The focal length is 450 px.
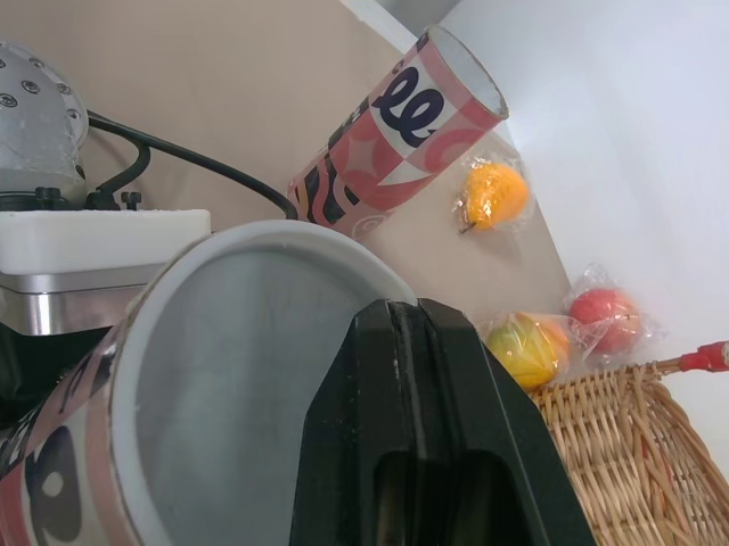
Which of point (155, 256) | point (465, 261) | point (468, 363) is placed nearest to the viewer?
point (468, 363)

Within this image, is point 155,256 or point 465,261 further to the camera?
point 465,261

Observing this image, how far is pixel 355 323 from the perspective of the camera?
0.083m

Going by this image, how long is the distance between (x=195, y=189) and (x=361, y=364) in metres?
0.242

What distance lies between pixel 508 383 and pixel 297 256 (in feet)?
0.169

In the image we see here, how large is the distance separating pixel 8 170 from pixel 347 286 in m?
0.125

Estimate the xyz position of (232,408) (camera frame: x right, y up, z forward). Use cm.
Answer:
(-3.0, -2.9, 9.8)

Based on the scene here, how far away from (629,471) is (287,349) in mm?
285

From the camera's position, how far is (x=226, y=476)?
0.304ft

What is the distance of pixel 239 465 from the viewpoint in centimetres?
9.5

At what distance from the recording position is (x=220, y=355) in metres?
0.097

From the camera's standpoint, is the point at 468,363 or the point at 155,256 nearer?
the point at 468,363

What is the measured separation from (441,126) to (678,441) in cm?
37.2

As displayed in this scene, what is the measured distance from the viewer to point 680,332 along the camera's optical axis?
1.733 feet

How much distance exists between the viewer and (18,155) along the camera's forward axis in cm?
14.8

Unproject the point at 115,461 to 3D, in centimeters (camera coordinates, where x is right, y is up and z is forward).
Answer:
(-3.5, -2.6, 6.2)

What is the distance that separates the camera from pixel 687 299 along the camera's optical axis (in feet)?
1.758

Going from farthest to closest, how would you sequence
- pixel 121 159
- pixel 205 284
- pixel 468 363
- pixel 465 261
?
pixel 465 261 → pixel 121 159 → pixel 205 284 → pixel 468 363

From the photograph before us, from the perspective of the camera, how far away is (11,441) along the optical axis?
0.365ft

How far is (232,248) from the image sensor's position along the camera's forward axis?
8.5 centimetres

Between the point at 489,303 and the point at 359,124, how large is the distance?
253 mm

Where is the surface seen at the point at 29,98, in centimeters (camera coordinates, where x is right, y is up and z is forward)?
(-12.3, 6.4, 16.0)
